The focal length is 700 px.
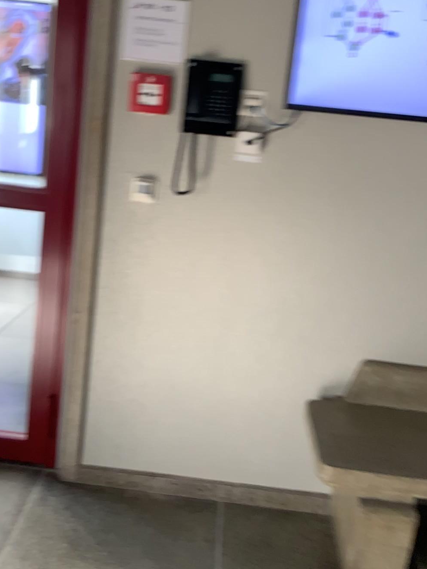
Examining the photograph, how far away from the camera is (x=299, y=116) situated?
2393mm

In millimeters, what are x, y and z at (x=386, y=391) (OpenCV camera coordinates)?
(622, 382, 2547)

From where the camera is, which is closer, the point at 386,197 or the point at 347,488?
the point at 347,488

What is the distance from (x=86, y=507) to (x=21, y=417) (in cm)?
71

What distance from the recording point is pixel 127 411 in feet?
8.78

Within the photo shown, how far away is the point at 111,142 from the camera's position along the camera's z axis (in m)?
2.43

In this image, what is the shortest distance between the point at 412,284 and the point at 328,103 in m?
0.72

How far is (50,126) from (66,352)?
2.77ft

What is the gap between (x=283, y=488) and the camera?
2.73 metres

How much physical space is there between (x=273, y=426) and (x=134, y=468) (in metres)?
0.56

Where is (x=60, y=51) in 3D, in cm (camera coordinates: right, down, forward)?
(-55, -83, 243)

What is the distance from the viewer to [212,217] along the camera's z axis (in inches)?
98.0

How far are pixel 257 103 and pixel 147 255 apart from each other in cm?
67

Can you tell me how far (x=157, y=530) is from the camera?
2.47 m

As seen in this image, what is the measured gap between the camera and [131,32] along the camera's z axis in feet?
7.68

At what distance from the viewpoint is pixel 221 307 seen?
257 cm

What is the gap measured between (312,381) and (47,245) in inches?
43.7

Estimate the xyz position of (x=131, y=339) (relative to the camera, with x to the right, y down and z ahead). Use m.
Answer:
(-0.31, 0.21, 2.61)

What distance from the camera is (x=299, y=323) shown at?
2.57 m
